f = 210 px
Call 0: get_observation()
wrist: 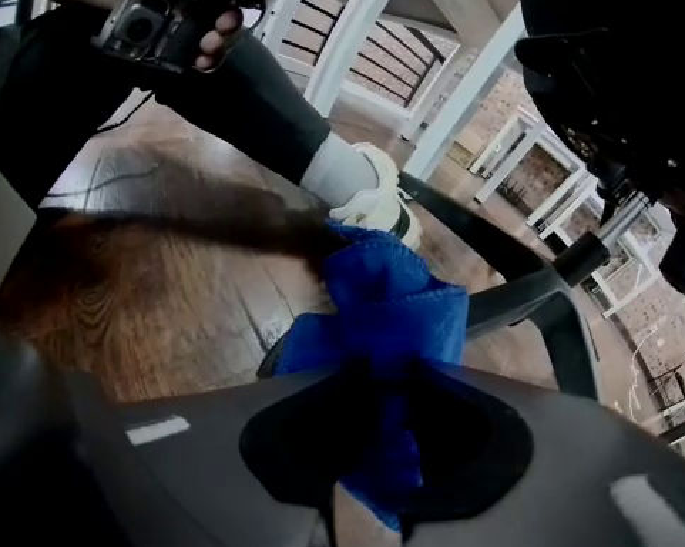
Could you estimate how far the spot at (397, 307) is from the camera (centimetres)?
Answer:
9.9 centimetres
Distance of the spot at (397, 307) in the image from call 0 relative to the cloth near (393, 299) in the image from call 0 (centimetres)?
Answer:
0.4 centimetres
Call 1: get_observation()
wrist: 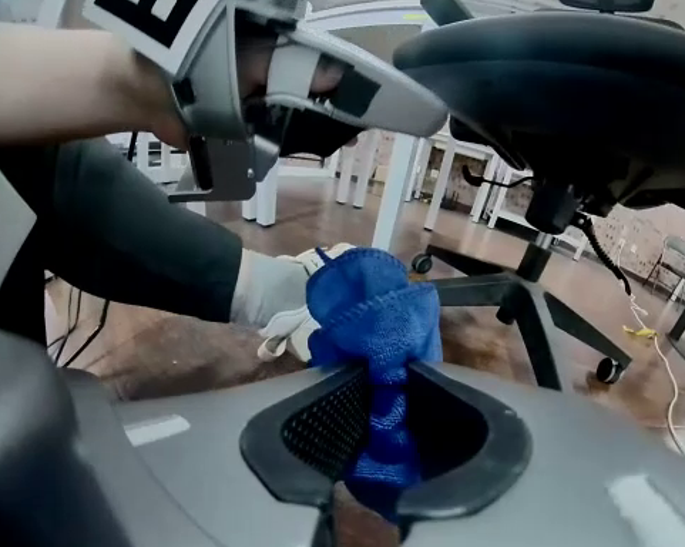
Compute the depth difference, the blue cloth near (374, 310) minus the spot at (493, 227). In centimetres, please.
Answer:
-165.1 centimetres
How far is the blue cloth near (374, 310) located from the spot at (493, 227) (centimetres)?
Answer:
225.5 centimetres
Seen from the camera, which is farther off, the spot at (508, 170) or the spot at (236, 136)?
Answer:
The spot at (508, 170)
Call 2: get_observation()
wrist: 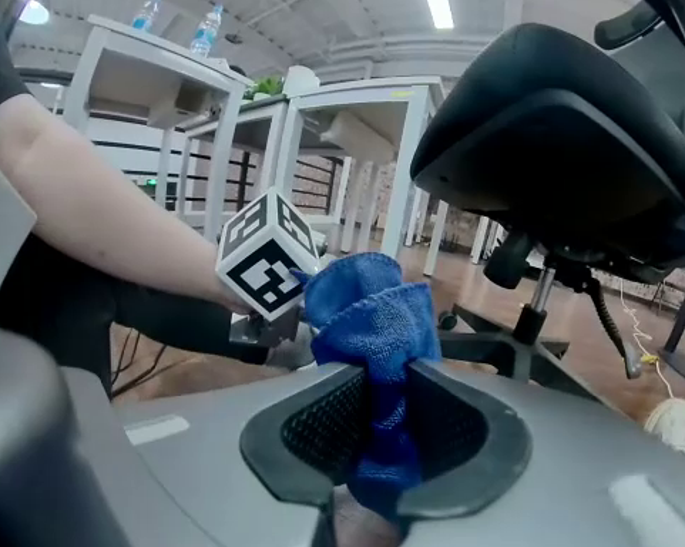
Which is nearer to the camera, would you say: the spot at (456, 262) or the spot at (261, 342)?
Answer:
The spot at (261, 342)
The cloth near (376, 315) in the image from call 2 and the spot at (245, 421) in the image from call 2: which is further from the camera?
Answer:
The cloth near (376, 315) in the image from call 2
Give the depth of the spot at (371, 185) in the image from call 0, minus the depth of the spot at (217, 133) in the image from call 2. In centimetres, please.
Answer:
-39.0 centimetres
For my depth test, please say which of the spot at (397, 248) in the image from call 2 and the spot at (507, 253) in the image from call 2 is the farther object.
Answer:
The spot at (397, 248) in the image from call 2
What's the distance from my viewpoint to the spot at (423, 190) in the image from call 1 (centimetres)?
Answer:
246.2 centimetres
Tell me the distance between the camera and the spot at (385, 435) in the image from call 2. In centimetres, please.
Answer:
10.4 centimetres
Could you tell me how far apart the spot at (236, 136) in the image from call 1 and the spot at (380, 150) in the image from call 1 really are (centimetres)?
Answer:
296.2 centimetres
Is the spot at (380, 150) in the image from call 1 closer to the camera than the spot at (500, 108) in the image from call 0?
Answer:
No
